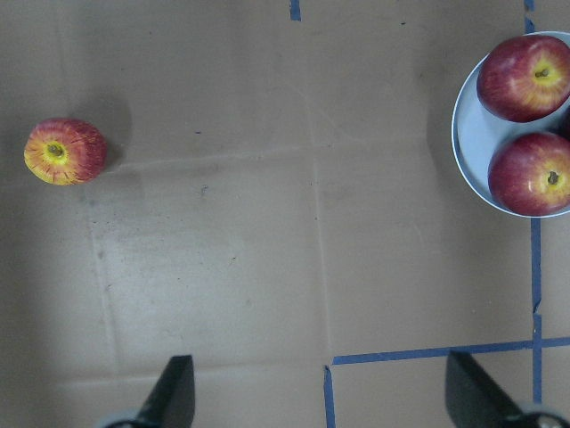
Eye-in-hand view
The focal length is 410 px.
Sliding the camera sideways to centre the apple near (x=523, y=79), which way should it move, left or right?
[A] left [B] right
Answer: [B]
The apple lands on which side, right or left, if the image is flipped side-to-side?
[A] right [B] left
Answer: [B]
